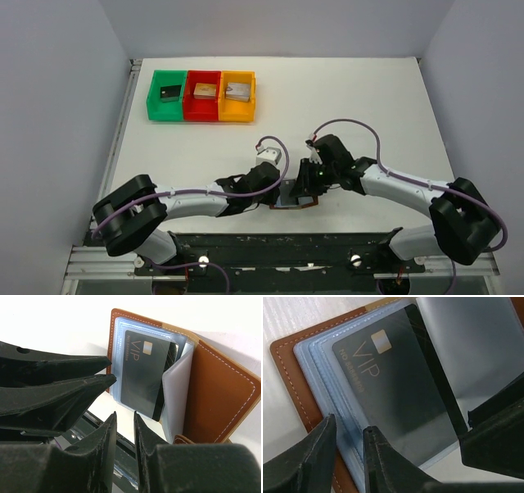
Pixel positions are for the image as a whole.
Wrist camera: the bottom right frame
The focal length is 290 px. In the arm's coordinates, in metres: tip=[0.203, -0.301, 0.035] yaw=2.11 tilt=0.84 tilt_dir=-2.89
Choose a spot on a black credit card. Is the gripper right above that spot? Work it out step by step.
Black credit card: pixel (398, 385)
Going straight down, the gripper lands at: (344, 430)
Offset right in the picture ~ 0.030 m
Offset up in the picture ~ 0.024 m
Picture right, in the arm's axes = (cos(yaw), sin(yaw)) = (cos(2.11), sin(2.11)) = (-0.513, 0.858)
Picture up, in the arm's axes = (-sin(yaw), cos(yaw)) = (-0.858, -0.513)
Move = offset right * picture right + offset up * picture up = 0.030 * (-0.513, 0.858) + 0.024 * (-0.858, -0.513) = (-0.036, 0.013) m
New position = tip + move = (0.203, -0.301) + (-0.036, 0.013) = (0.167, -0.288) m
Distance to move = sqrt((-0.036)**2 + 0.013**2) = 0.038 m
Lined up (within 0.02 m)? 0.038 >= 0.02, so no
